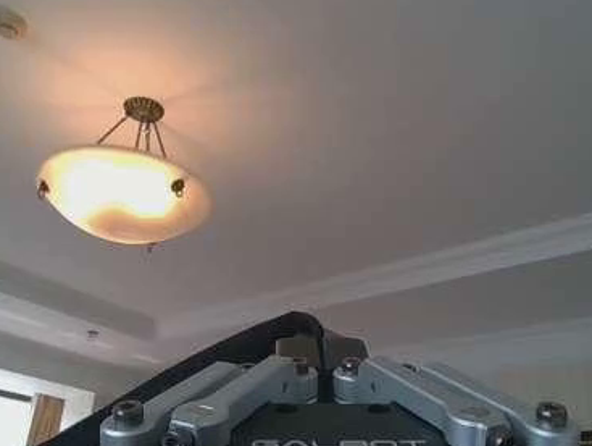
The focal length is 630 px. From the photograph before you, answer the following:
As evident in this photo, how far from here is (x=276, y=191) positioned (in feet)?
8.83

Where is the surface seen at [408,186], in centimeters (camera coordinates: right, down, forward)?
(46.0, -14.9, 258.8)

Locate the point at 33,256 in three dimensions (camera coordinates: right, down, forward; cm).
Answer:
(-144.9, 18.3, 346.5)

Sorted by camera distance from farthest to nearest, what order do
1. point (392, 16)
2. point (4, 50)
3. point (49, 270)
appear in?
1. point (49, 270)
2. point (4, 50)
3. point (392, 16)

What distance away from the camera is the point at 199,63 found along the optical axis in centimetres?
200.2

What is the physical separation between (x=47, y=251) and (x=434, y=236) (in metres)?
2.04

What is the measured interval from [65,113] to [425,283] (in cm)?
187.5

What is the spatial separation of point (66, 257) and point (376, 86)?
2.17 m

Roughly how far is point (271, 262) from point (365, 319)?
733 millimetres

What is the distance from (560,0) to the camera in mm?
1687

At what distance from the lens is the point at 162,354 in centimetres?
461.5

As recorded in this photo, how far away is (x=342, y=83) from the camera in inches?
80.54

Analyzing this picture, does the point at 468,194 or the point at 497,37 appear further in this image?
the point at 468,194

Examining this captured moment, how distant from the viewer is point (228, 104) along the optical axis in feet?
7.14

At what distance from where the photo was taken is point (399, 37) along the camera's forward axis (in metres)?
1.85

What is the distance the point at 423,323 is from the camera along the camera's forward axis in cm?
373.4

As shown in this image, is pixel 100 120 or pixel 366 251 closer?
pixel 100 120

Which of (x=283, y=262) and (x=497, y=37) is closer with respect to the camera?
(x=497, y=37)

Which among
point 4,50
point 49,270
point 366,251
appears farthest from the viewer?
point 49,270

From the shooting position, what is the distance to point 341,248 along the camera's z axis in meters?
3.15

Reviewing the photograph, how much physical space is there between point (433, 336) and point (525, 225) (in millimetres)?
1319

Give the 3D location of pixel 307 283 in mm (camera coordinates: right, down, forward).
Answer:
(64, 341, 3594)

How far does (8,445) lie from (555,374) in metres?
4.31
